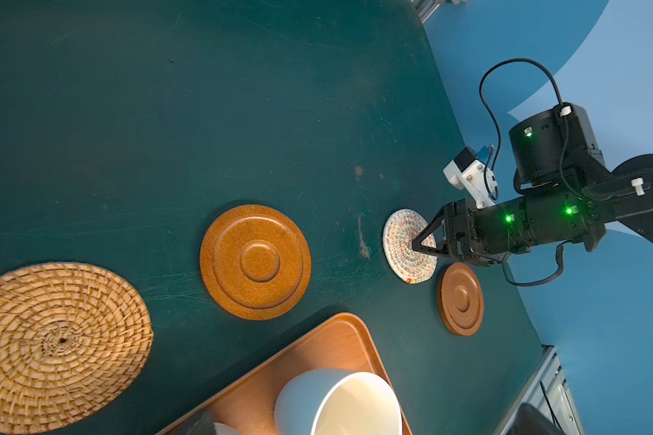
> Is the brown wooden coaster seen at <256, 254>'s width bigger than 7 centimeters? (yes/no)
yes
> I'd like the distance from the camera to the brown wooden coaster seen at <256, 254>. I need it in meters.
0.296 meters, roughly.
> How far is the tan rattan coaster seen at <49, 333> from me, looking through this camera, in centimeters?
The camera is 20.5 centimeters from the tan rattan coaster seen at <49, 333>.
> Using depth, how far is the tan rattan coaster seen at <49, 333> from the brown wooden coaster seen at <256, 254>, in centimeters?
It's about 15.1 centimeters.
